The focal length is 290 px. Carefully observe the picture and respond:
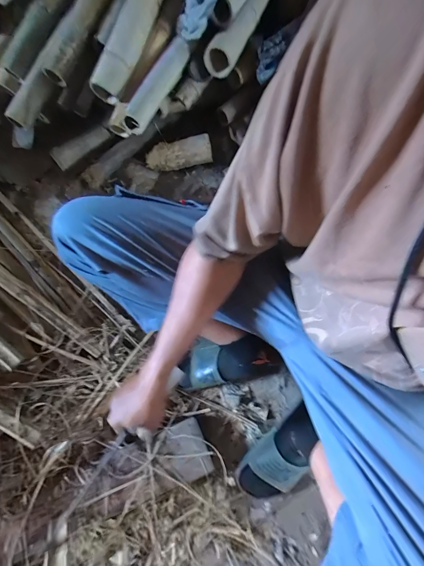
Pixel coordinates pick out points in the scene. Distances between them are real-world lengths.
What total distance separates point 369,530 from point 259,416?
38.0 centimetres

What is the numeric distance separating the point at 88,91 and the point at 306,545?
3.946 ft

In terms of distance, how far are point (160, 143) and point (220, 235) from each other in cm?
64.3

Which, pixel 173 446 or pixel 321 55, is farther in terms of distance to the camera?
pixel 173 446

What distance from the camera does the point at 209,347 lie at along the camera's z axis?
2.289 ft

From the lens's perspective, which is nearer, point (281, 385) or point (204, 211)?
point (204, 211)

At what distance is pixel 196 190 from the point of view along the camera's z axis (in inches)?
34.51

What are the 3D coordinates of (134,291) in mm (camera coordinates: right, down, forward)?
(-136, 15, 500)

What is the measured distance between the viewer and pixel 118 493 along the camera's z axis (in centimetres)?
62.1

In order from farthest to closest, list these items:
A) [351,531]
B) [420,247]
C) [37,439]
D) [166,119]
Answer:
[166,119]
[37,439]
[351,531]
[420,247]

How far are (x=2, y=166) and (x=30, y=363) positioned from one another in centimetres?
56.5

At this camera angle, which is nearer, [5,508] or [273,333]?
[273,333]

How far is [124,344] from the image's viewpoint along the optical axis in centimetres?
70.0

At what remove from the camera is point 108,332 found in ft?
2.291

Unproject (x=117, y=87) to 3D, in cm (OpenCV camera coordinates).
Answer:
(-22.0, -45.6, 66.9)

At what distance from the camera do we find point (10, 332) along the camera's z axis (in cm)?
66.3

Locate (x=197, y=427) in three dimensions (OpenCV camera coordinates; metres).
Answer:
(-0.033, 0.333, 0.660)

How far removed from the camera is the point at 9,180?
871mm

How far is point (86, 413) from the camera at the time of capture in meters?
0.636

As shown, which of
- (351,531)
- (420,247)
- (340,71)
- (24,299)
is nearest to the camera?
(340,71)

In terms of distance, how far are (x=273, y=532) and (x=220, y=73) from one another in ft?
3.575

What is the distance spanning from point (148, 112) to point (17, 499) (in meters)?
0.893

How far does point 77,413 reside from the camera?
2.081ft
